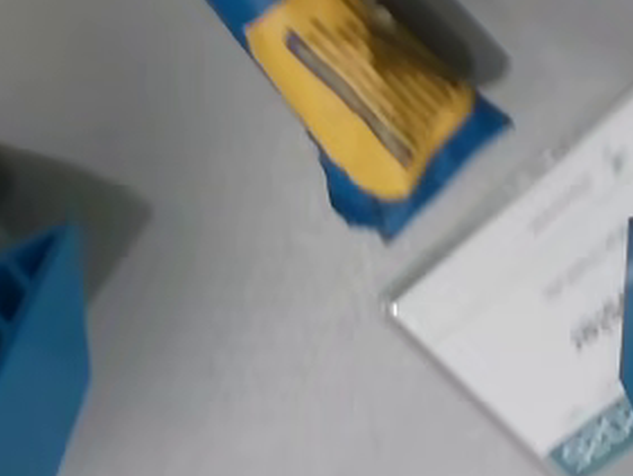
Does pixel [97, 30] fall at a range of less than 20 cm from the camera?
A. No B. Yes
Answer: A
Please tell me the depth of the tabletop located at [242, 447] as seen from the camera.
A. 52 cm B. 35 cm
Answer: B
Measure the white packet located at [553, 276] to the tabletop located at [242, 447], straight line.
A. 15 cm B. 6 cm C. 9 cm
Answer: C
